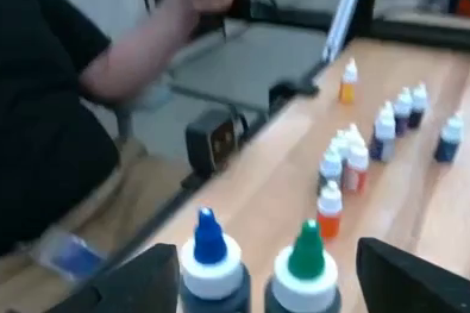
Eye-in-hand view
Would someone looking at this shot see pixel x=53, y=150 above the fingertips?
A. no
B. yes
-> B.
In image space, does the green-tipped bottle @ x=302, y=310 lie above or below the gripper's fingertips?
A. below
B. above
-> A.
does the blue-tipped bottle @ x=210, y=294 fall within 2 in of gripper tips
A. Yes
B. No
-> B.
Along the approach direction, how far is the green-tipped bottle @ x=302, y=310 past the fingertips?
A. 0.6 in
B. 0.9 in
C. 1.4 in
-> C.
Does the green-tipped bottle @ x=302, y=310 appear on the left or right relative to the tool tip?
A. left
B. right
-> B.
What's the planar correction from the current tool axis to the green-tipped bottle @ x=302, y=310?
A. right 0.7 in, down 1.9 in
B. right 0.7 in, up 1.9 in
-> A.
